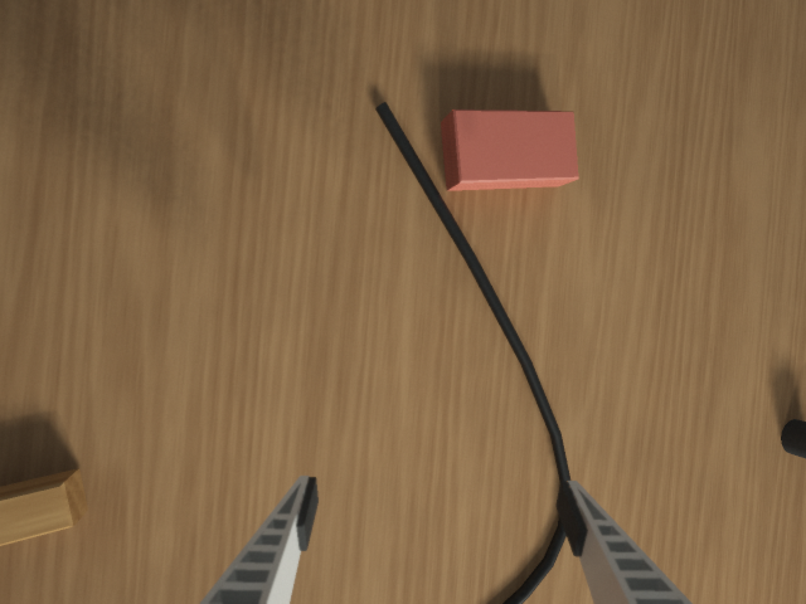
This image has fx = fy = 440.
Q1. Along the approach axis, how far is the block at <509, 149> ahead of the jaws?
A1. 12 cm.

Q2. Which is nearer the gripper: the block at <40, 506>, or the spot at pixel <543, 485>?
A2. The spot at pixel <543, 485>.

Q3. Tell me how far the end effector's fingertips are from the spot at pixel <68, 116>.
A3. 21 cm.

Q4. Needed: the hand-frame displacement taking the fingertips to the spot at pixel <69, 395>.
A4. 15 cm left; 1 cm up; 4 cm forward.

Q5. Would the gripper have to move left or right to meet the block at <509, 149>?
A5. Right.

